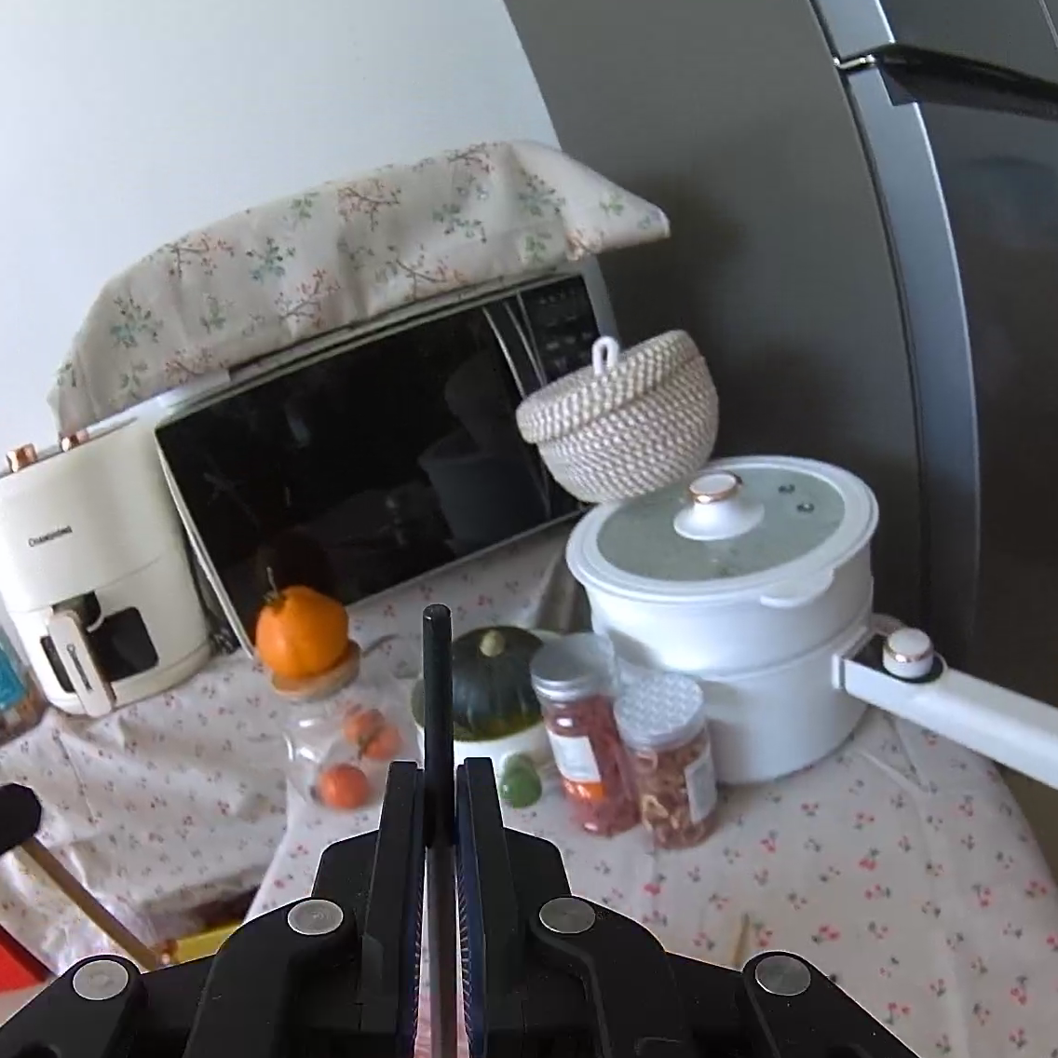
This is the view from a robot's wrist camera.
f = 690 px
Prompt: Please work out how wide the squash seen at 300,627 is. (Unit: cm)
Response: 7.9 cm

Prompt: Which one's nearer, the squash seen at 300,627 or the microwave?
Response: the squash

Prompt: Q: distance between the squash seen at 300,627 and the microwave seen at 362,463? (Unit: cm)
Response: 18.6 cm

